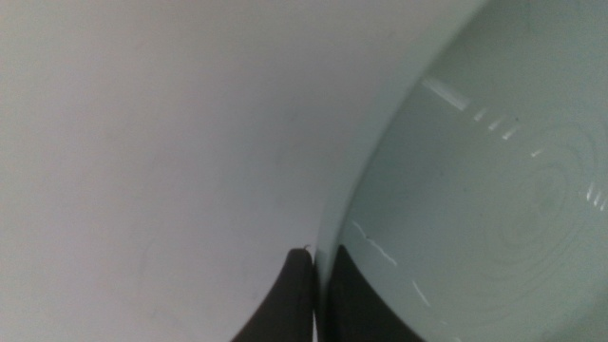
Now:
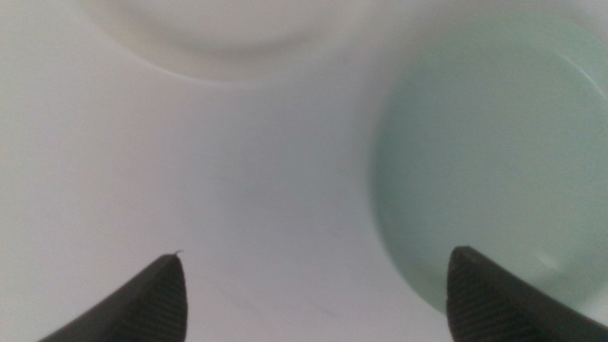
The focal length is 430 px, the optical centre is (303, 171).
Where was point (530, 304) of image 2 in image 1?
on the gripper
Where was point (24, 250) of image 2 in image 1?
out of view
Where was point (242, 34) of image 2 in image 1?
out of view
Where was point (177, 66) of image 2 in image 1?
out of view
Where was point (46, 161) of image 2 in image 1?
out of view
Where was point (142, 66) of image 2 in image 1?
out of view
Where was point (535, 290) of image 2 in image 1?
on the gripper
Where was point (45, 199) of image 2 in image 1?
out of view
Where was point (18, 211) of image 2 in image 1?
out of view
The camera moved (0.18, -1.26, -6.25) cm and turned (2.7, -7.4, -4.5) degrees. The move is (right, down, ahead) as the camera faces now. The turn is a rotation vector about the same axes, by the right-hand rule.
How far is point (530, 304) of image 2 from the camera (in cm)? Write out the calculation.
In image 1: it moves with the camera, so can't triangulate
Estimated depth ≈ 8.5 cm
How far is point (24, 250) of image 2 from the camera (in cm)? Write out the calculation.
In image 1: out of view, so can't triangulate
Estimated depth ≈ 23.2 cm
